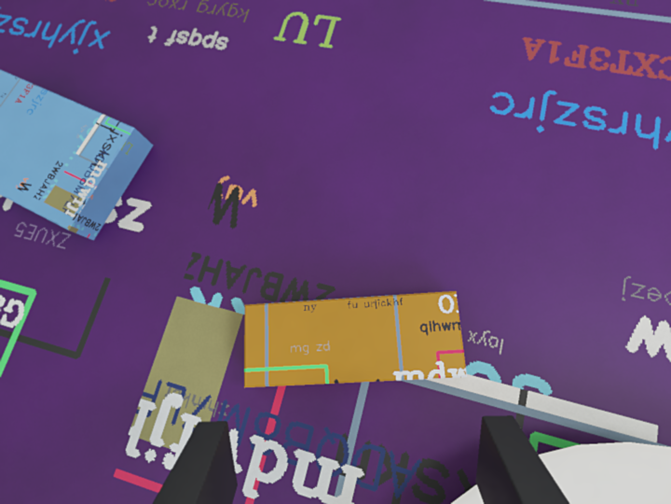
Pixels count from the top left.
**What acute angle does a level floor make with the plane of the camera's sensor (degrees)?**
16

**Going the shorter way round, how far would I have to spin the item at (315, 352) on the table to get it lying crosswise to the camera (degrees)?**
3

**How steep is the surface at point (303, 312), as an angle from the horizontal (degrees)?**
0

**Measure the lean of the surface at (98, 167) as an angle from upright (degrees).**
90

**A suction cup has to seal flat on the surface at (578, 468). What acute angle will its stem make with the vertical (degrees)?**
27

